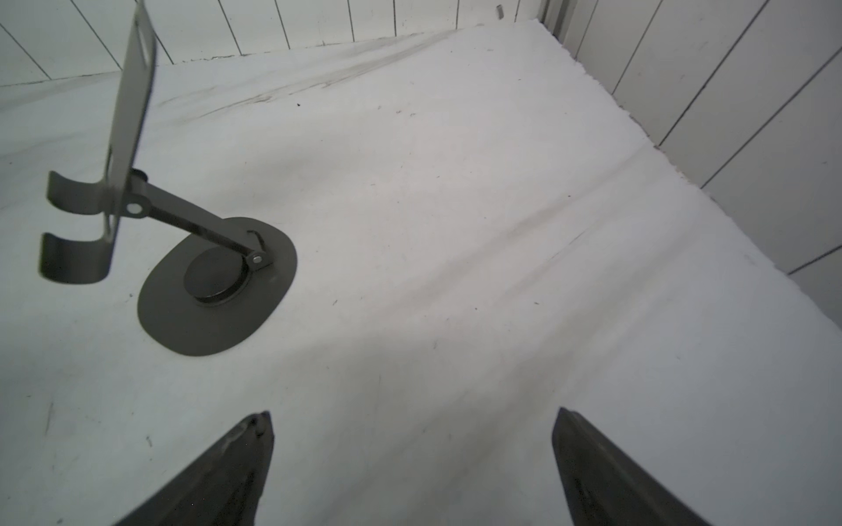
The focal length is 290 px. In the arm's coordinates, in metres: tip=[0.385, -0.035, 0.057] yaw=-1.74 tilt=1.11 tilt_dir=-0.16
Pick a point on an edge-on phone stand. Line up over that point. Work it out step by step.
Edge-on phone stand: pixel (217, 286)
Where the gripper would land: (411, 448)
Gap right in the image: about -0.110 m
Gap up in the image: about 0.074 m
Image right, in the arm's axes = (cos(yaw), sin(yaw)) = (cos(-1.74), sin(-1.74)) = (-0.168, -0.986)
Image up, in the arm's axes = (-sin(yaw), cos(yaw)) = (0.986, -0.168)
Move = gap right * image right + gap up * image up = -0.110 * (-0.168, -0.986) + 0.074 * (0.986, -0.168) = (0.091, 0.096) m
Target = tip + move = (0.385, -0.035) + (0.091, 0.096) = (0.476, 0.061) m
Distance to move = sqrt(0.091^2 + 0.096^2) = 0.132 m
Lined up before moving (within 0.02 m)? 0.132 >= 0.02, so no
